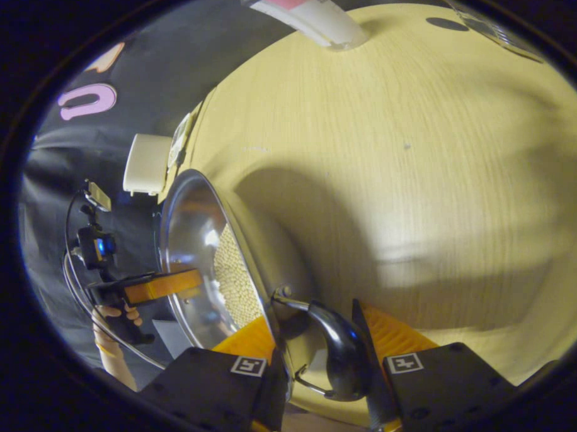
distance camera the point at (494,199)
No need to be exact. 7 cm from the camera.
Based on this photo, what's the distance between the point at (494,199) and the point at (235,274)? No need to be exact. 27 cm
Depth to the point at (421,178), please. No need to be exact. Somewhere near 11 cm.
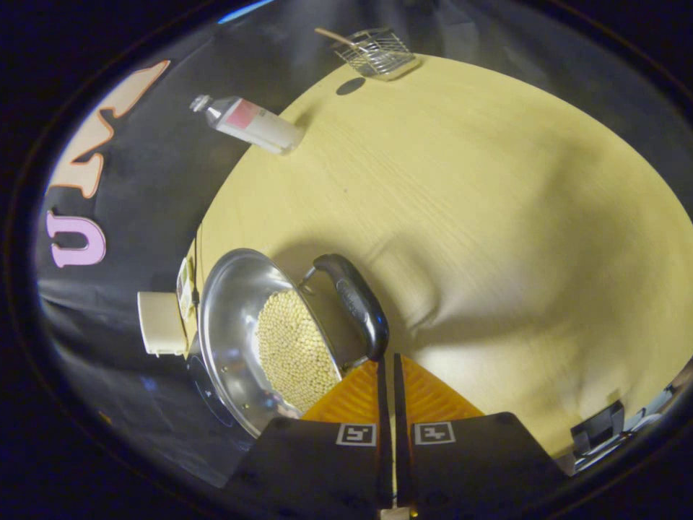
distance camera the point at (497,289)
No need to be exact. 14 cm from the camera.
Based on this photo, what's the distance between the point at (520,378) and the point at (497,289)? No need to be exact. 8 cm
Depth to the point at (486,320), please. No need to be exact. Somewhere near 14 cm.
